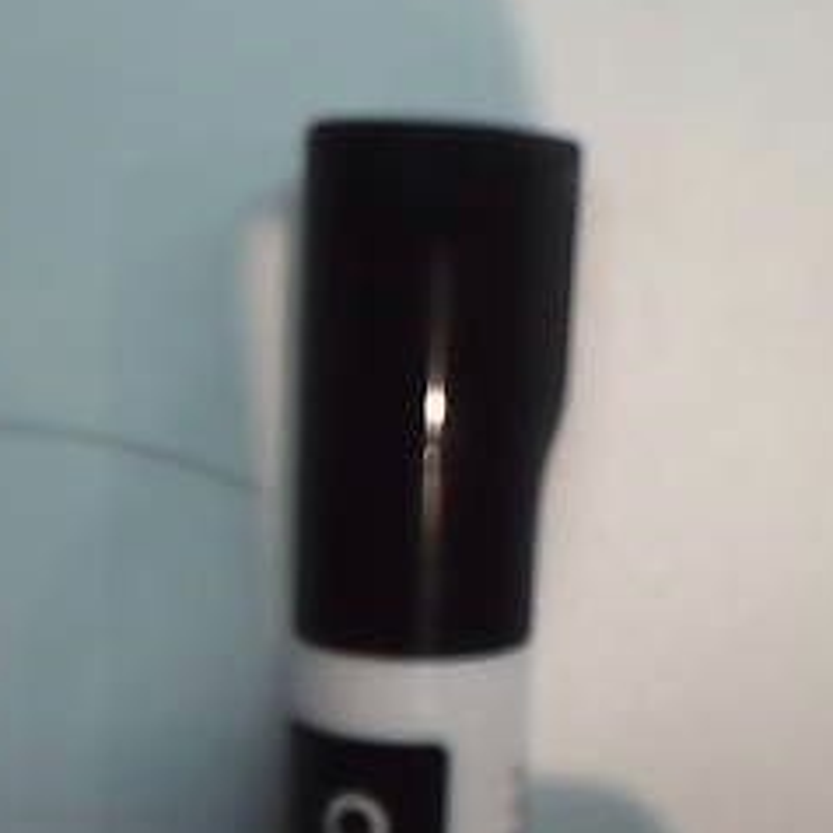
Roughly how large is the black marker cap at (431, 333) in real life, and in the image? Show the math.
Real size ≈ 2.7 cm
Edges: (412, 651), (445, 123)
Apparent size = √((445 − 412)² + (651 − 123)²) = 529 px
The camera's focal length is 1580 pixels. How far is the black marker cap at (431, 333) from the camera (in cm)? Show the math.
Distance = focal length × real size / apparent size = 1580 × 2.7 / 529 = 8.1 cm
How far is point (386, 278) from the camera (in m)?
0.08
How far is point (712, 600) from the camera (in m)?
0.10
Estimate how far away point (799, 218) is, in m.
0.10
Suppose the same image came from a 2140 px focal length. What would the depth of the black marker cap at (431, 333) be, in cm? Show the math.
Distance = focal length × real size / apparent size = 2140 × 2.7 / 529 = 10.9 cm
